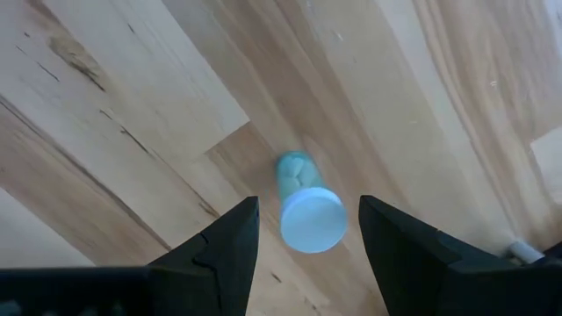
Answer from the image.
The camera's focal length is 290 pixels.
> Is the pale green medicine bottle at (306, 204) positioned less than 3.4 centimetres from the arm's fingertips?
Yes
